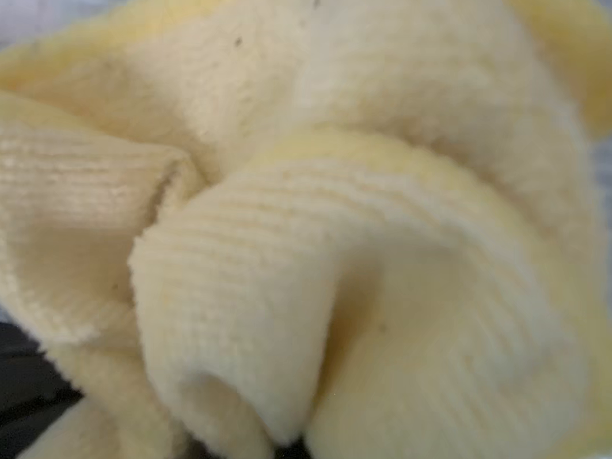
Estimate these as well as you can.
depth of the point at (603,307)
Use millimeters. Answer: 74
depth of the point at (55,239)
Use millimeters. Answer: 64
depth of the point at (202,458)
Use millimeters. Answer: 75
